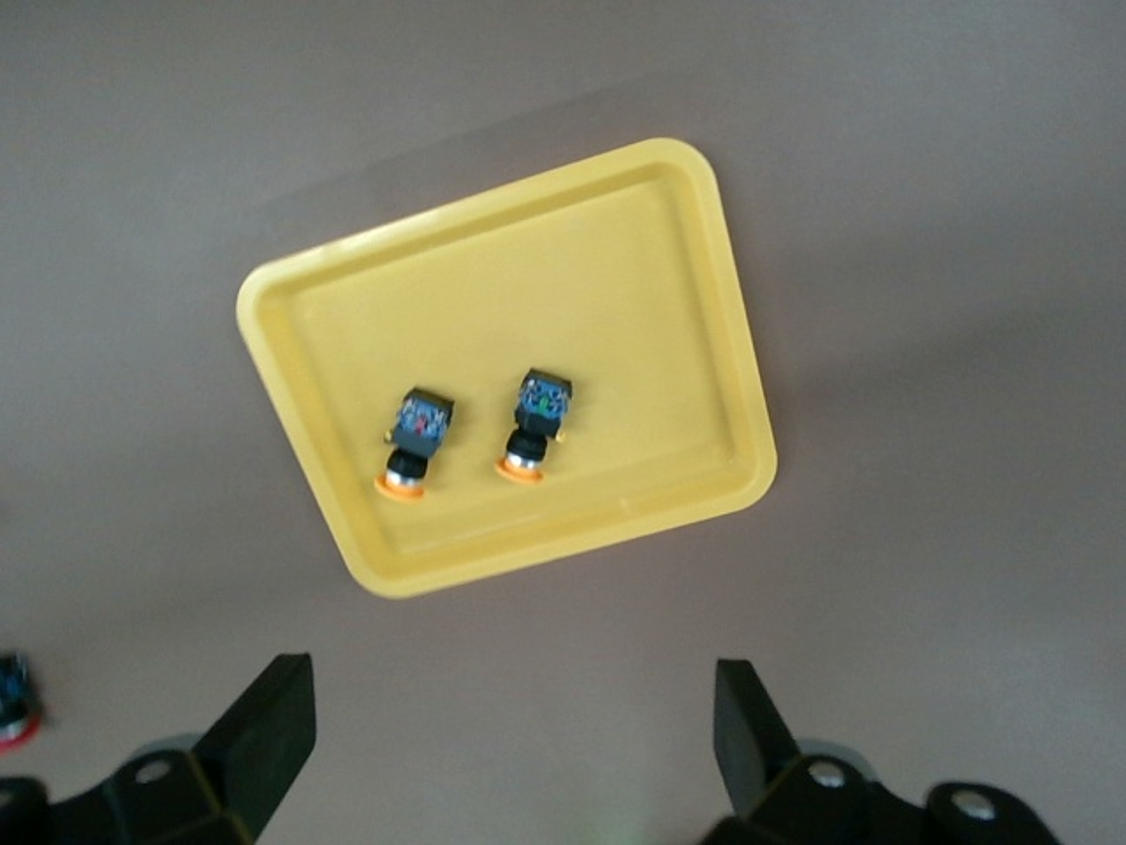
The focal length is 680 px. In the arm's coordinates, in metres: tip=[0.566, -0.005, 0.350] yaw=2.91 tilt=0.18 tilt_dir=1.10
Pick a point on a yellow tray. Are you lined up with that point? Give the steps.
Yellow tray: pixel (588, 271)
Going straight down, the gripper lands at: (567, 369)
Error right in the picture: about 0.015 m
Error up in the picture: about 0.070 m
Picture right, in the arm's axes = (cos(yaw), sin(yaw)) = (cos(2.91), sin(2.91)) = (-0.973, 0.230)
Picture up, in the arm's axes = (-sin(yaw), cos(yaw)) = (-0.230, -0.973)
Move = error right * picture right + error up * picture up = 0.015 * (-0.973, 0.230) + 0.070 * (-0.230, -0.973) = (-0.031, -0.065) m
New position = tip + move = (0.566, -0.005) + (-0.031, -0.065) = (0.535, -0.070) m
Distance to move = sqrt((-0.031)^2 + (-0.065)^2) = 0.072 m
Lined up (within 0.02 m)? 0.072 >= 0.02, so no
